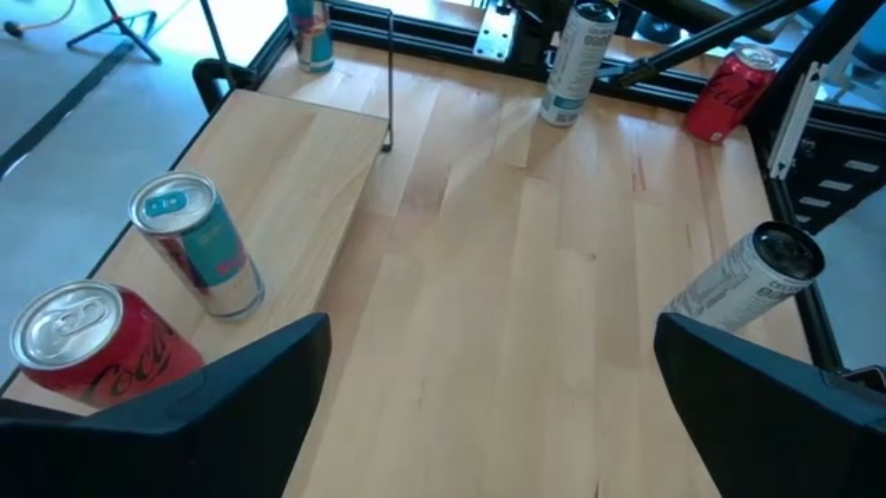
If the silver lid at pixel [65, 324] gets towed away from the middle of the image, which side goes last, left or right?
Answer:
Right.
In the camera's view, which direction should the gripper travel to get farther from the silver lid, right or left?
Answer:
Right.
